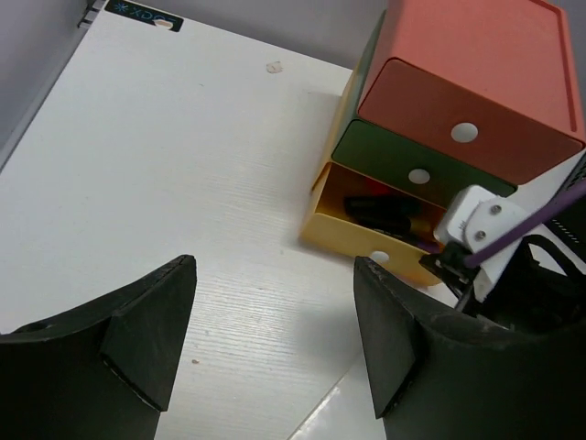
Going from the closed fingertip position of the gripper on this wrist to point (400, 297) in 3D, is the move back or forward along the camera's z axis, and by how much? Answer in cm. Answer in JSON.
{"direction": "back", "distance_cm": 5.3}

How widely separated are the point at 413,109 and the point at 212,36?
1.255 ft

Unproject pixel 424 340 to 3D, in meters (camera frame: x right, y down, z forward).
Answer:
(0.028, 0.023, 0.072)

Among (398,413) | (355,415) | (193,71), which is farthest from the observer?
(193,71)

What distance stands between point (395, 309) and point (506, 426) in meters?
0.041

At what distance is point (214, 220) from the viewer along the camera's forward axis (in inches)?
16.78

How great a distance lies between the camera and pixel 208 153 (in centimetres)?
46.5

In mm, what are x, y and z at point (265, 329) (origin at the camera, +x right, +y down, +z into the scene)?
(-22, 114, 386)

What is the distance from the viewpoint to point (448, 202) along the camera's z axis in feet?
1.353

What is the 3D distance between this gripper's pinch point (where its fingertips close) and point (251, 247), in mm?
275

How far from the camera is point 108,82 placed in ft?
1.559

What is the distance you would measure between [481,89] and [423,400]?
0.298 m

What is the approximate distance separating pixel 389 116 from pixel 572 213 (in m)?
0.384

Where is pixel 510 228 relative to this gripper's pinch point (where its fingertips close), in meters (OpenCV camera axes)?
(0.144, -0.014, 0.070)

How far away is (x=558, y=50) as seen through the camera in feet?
1.168

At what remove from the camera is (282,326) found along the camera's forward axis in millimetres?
391

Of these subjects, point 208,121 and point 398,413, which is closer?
point 398,413

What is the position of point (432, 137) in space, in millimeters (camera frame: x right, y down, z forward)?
(139, -82, 338)

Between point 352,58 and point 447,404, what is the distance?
2.056 ft

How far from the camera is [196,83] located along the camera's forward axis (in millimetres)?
510

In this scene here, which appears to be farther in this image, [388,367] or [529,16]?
[529,16]

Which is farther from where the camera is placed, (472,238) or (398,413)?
(472,238)

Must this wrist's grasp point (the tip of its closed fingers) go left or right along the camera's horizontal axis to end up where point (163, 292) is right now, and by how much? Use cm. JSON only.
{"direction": "left", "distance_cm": 3.3}

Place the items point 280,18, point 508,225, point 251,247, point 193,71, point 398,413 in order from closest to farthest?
point 398,413
point 508,225
point 251,247
point 193,71
point 280,18

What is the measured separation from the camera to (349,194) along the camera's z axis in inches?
18.92

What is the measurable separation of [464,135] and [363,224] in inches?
6.92

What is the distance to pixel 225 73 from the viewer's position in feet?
1.742
